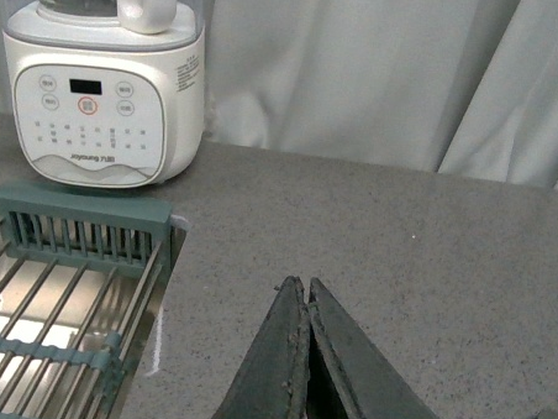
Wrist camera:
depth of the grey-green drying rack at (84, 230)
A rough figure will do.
533mm from the camera.
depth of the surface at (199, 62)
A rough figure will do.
517mm from the camera.
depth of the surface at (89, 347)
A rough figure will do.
479mm from the camera.
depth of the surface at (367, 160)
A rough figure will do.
678mm from the camera.
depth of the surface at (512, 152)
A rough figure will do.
681mm from the camera.
